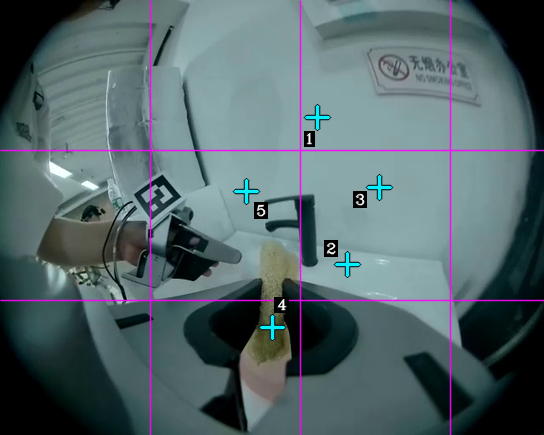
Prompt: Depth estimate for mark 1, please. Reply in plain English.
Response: About 24.0 centimetres.

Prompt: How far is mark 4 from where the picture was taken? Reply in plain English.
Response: Maybe 9.1 centimetres.

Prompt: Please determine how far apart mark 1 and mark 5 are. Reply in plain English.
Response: Roughly 31.7 centimetres in a straight line.

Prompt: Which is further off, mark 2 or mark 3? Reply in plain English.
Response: Mark 2 is further.

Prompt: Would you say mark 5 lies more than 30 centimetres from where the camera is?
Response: yep

